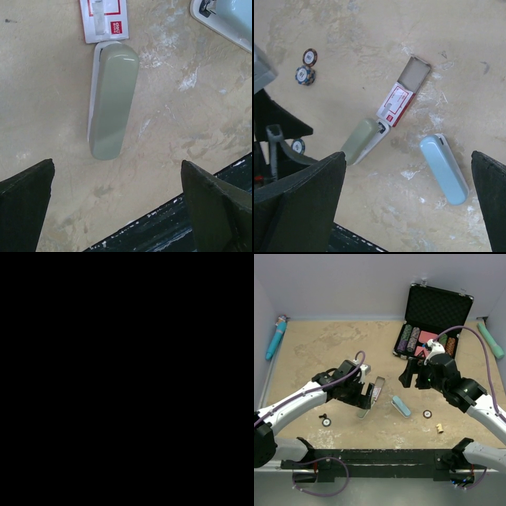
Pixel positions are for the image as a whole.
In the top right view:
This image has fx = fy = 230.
Measured sideways from the fingers, the position of the blue stapler located at column 444, row 168 is 50 mm to the right.
The forward offset of the blue stapler located at column 444, row 168 from the gripper's fingertips along the approach axis is 92 mm.
